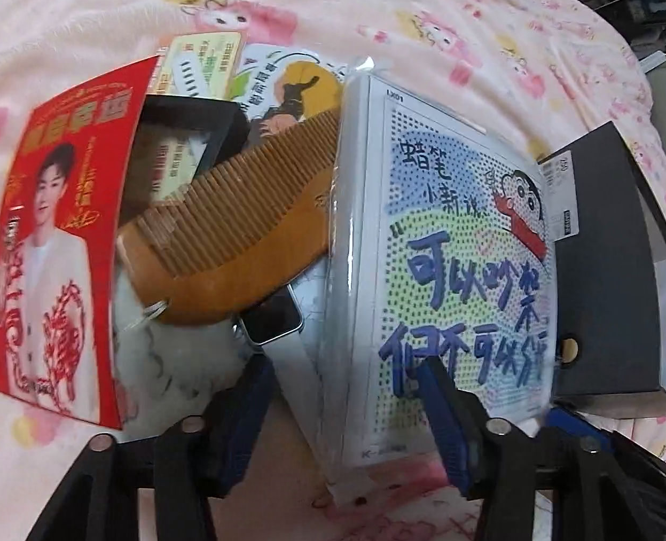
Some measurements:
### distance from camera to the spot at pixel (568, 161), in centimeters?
23 cm.

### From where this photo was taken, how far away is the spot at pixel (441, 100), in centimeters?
22 cm.

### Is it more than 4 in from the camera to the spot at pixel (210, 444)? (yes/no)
No.

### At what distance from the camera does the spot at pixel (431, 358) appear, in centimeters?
11 cm.

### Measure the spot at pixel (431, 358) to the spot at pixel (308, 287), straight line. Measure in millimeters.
52 mm.

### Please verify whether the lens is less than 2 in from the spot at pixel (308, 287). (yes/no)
No.

